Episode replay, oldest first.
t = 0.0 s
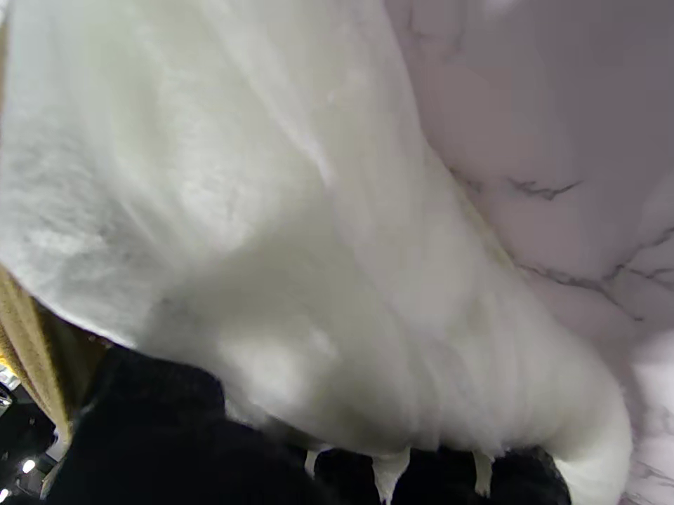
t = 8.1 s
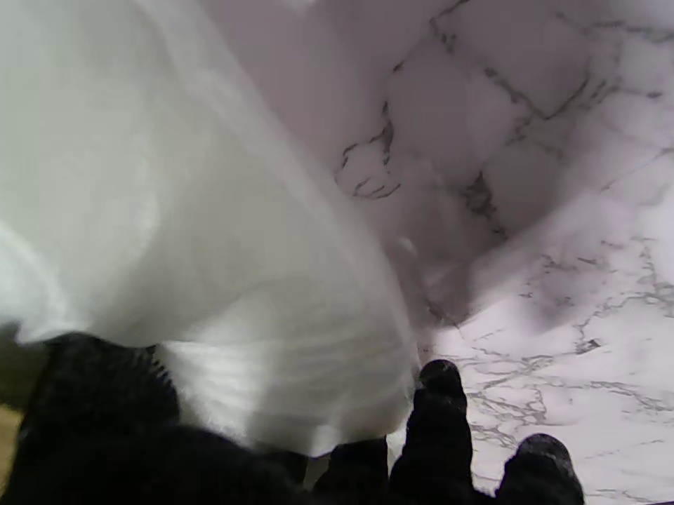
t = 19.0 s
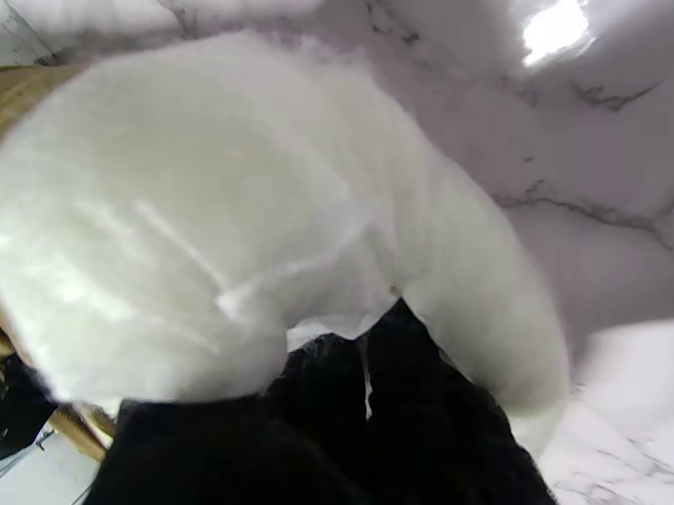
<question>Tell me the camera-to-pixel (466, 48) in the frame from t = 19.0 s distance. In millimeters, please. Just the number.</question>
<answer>108</answer>
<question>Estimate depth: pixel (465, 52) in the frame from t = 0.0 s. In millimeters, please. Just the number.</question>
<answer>96</answer>
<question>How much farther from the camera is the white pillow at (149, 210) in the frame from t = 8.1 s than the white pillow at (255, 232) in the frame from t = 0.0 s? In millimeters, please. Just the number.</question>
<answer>41</answer>
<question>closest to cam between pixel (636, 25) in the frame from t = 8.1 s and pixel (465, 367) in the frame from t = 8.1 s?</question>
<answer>pixel (636, 25) in the frame from t = 8.1 s</answer>
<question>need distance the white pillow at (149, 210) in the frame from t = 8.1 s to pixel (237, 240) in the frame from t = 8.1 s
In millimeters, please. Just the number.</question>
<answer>26</answer>
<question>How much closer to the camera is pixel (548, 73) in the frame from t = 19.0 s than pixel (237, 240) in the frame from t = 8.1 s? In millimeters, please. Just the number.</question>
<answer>22</answer>
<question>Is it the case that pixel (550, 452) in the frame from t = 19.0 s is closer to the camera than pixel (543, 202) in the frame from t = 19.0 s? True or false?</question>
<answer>False</answer>
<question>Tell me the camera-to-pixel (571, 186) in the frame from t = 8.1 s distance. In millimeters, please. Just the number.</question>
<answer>127</answer>
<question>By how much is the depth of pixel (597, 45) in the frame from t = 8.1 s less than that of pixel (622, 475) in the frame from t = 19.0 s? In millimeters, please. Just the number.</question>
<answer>61</answer>
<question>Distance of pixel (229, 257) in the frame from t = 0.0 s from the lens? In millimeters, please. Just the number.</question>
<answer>74</answer>
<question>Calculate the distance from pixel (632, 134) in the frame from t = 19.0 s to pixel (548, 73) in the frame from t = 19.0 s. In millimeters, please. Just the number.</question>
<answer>27</answer>
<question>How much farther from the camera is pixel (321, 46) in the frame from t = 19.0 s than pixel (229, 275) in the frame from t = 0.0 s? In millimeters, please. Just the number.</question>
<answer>55</answer>
